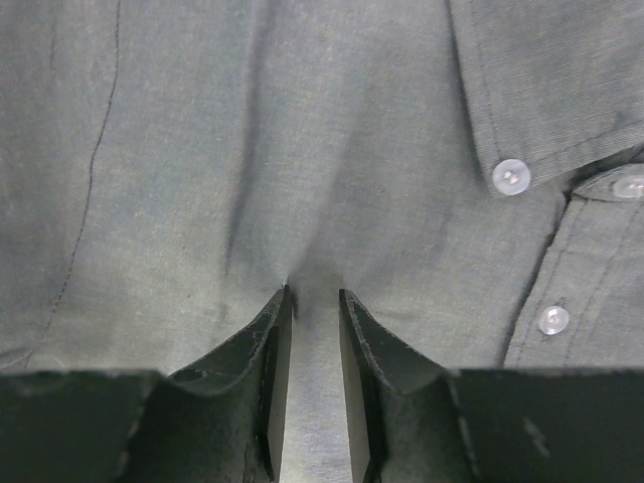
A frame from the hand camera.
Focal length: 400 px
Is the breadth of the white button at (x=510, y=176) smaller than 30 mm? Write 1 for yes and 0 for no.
1
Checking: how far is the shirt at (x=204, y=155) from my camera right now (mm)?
141 mm
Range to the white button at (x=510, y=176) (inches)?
5.3 in
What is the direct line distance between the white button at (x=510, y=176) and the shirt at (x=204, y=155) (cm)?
10.7 cm
